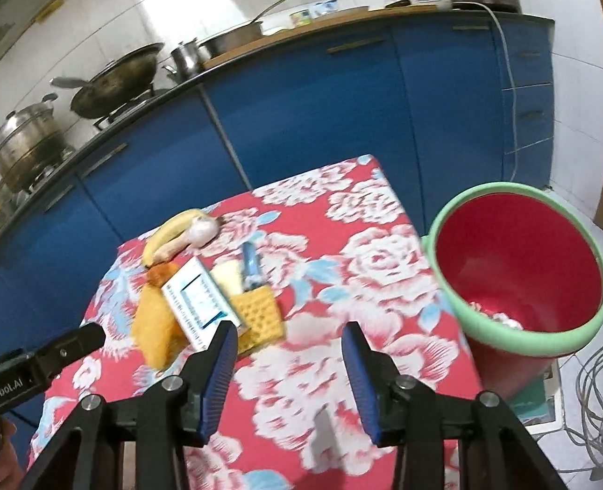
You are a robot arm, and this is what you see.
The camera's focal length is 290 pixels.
camera depth of the point at (216, 378): 84 millimetres
camera depth of the point at (274, 94): 578 millimetres
camera depth of the point at (393, 114): 659 millimetres
camera depth of the point at (426, 77): 610 millimetres
camera depth of the point at (369, 113): 647 millimetres
camera depth of the point at (279, 147): 654 millimetres
range the point at (426, 77) to the point at (216, 378): 800 millimetres
